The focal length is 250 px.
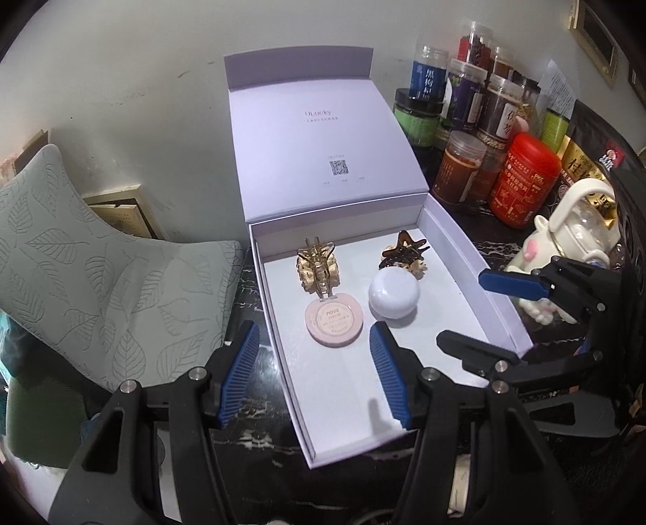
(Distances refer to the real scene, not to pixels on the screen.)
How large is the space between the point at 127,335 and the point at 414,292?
63.8cm

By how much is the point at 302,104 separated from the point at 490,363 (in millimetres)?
339

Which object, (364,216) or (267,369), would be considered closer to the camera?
(267,369)

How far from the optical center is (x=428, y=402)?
2.52 inches

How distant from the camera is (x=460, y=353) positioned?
0.121 metres

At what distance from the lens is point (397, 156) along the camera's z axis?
0.931ft

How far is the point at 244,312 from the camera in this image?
249 millimetres

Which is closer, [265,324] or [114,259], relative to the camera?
[265,324]

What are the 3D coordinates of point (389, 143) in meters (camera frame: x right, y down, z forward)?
(0.095, -0.148, 0.286)

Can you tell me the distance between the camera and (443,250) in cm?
27.9

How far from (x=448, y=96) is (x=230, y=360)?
1.352 ft

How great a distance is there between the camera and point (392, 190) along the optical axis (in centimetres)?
27.2

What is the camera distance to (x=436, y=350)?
0.218m

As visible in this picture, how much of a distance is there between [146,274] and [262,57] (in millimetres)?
621

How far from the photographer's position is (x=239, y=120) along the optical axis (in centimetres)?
26.9

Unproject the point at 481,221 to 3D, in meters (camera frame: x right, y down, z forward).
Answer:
(0.275, -0.063, 0.343)

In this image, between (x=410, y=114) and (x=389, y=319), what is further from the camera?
(x=410, y=114)
